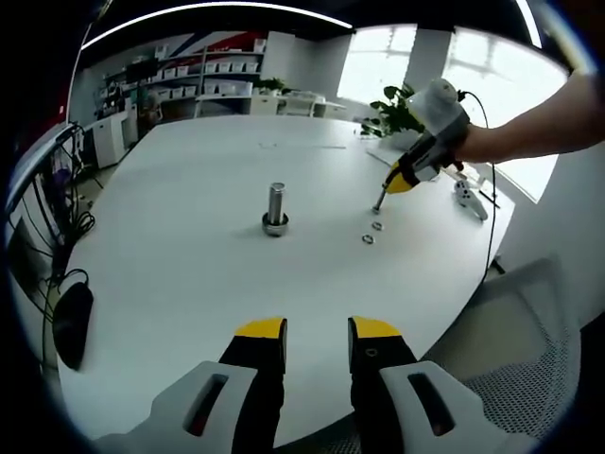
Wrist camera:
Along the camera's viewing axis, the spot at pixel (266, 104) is 2.38 metres out.
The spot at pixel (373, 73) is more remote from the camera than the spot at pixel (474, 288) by 2.72 metres.
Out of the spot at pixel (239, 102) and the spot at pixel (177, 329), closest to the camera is the spot at pixel (177, 329).
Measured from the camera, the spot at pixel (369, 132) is 0.78 metres away.
